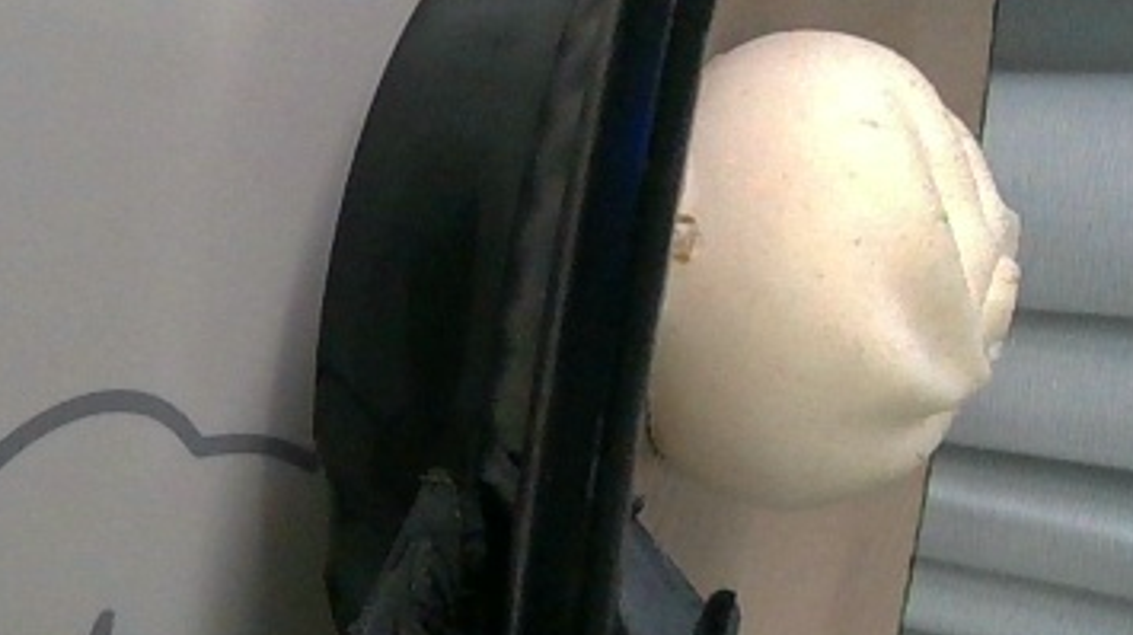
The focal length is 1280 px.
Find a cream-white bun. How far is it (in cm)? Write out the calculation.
Pixel: (844, 250)
Endpoints: (805, 507), (881, 50)
Apparent size = sqrt((881 - 805)^2 + (507 - 50)^2) = 463 px
True size ≈ 5.0 cm
Distance = focal length * true size / apparent size = 1280 * 5.0 / 463 = 13.8 cm
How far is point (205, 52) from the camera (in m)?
0.129
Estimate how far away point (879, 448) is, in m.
0.132
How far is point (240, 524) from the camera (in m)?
0.136
